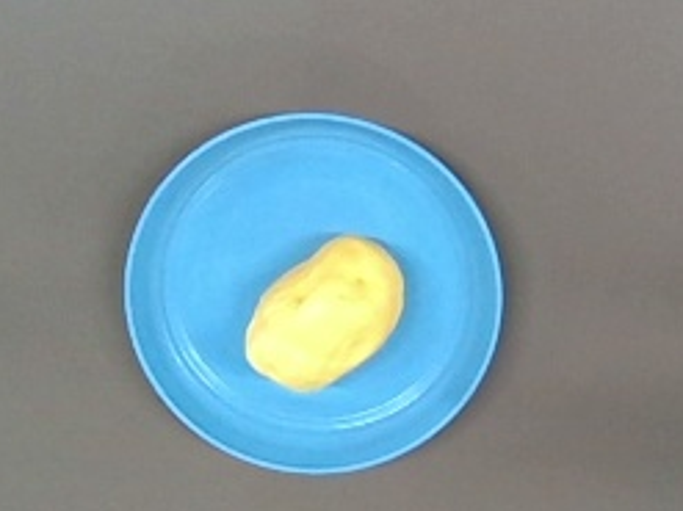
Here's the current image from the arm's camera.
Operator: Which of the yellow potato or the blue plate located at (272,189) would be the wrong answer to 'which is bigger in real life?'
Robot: the yellow potato
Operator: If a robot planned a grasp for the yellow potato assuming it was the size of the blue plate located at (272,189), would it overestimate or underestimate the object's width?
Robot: overestimate
